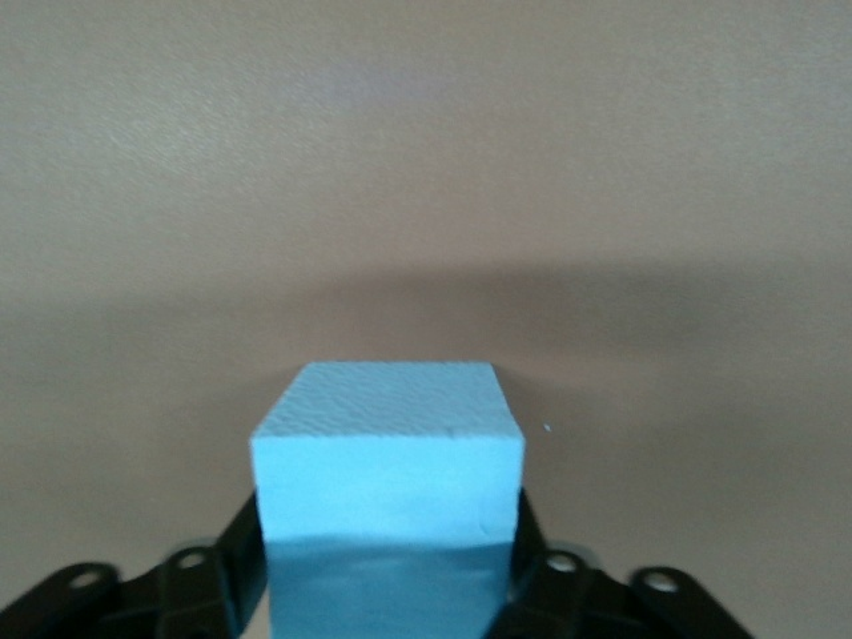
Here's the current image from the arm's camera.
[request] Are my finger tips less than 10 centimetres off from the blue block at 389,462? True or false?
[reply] true
